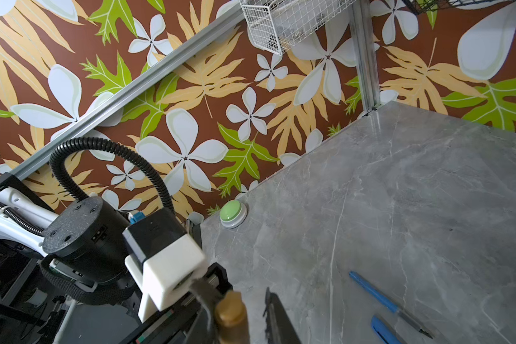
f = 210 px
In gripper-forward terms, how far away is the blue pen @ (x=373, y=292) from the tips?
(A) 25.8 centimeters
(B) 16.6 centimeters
(B) 16.6 centimeters
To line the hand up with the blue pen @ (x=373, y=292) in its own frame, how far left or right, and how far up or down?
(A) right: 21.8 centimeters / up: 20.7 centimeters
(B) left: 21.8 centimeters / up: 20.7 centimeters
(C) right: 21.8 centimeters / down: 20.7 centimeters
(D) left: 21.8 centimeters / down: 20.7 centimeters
(C) right: 21.8 centimeters / down: 20.7 centimeters
